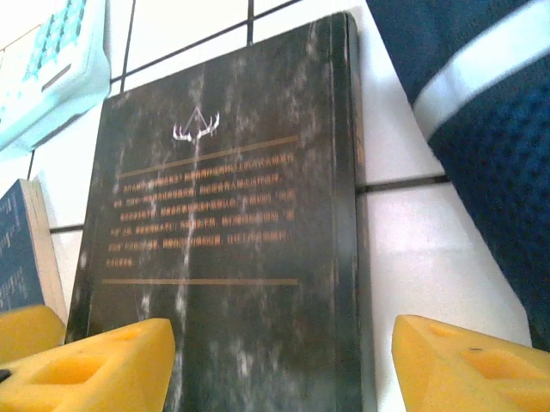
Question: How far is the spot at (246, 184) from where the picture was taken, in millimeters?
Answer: 133

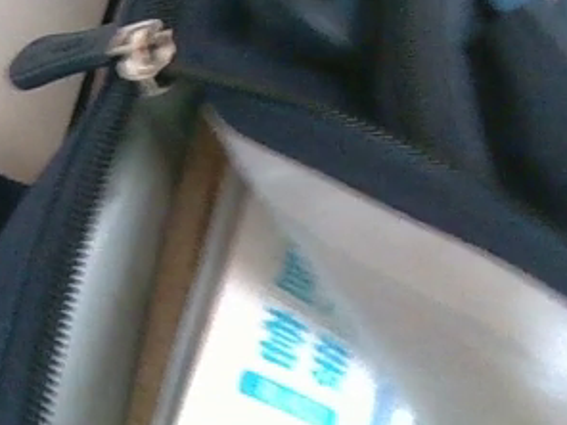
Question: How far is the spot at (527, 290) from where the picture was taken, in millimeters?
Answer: 103

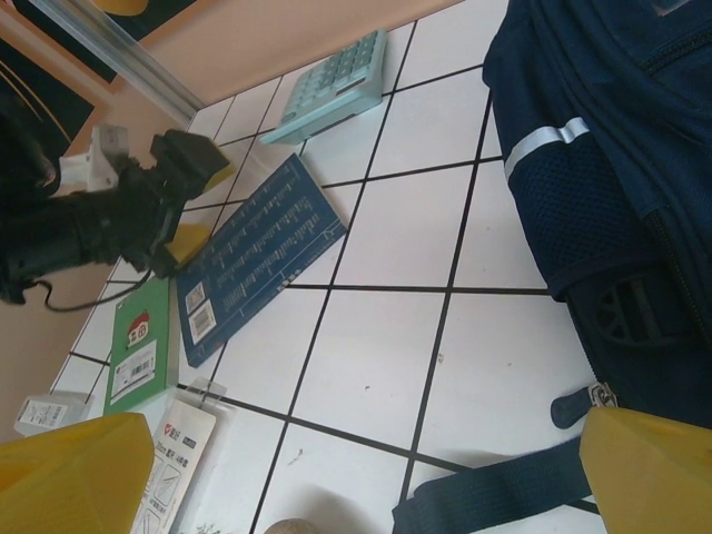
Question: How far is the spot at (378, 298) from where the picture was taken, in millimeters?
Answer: 306

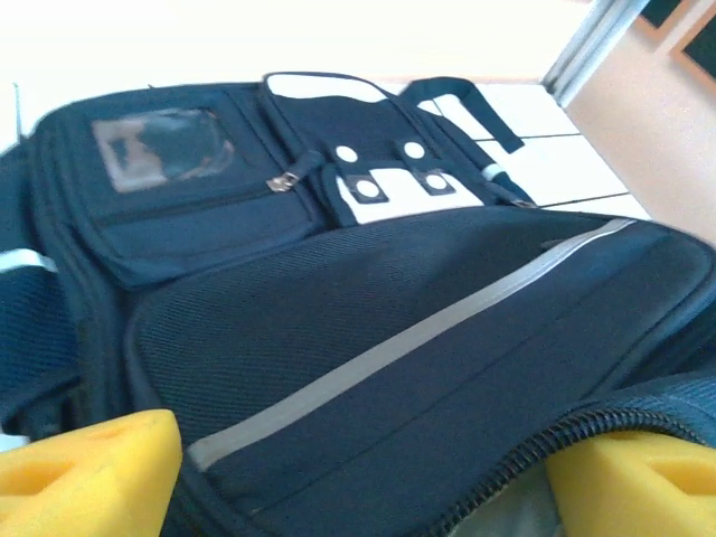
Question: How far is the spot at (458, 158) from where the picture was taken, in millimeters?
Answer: 347

